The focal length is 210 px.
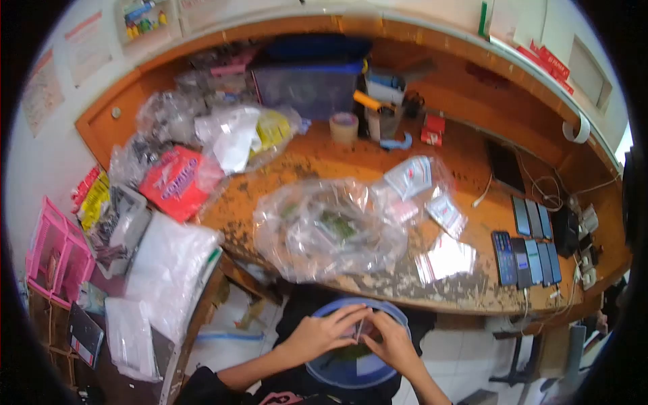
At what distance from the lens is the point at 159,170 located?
588 mm

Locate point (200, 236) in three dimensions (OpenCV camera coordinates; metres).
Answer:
(-0.312, 0.094, 0.452)

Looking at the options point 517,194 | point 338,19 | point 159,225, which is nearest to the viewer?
point 338,19

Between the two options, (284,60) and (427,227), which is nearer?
(427,227)

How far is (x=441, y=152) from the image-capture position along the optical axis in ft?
2.081

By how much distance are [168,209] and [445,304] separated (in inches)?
31.51

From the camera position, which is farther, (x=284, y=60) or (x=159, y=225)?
(x=284, y=60)

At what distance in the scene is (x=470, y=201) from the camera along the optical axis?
522 millimetres

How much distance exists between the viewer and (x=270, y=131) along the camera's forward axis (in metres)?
0.641

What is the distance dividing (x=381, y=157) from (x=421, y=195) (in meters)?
0.196

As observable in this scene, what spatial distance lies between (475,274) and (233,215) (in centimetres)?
66.8

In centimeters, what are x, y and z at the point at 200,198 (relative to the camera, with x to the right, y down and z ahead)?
(-35.7, -0.3, 52.5)

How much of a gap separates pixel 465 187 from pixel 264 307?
1.170m

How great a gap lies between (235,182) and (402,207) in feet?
1.595

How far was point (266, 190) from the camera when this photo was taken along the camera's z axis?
56.5 centimetres

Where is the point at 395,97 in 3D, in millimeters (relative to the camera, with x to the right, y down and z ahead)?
(250, -357, 627)

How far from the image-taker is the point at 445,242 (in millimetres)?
450

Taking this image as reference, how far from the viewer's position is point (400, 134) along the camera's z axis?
68.7 centimetres

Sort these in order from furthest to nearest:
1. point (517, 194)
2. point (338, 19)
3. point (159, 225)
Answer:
1. point (517, 194)
2. point (159, 225)
3. point (338, 19)

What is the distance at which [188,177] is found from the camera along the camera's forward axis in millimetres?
610

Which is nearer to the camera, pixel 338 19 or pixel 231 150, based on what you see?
pixel 338 19

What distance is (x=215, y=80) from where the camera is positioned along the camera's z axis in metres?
0.727

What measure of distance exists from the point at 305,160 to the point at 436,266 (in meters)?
0.478
